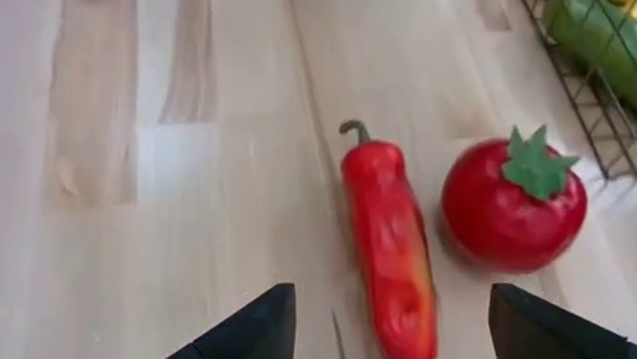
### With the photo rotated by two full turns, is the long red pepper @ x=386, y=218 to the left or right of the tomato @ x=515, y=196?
left

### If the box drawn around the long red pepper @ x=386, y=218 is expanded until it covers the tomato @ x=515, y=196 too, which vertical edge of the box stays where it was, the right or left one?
left

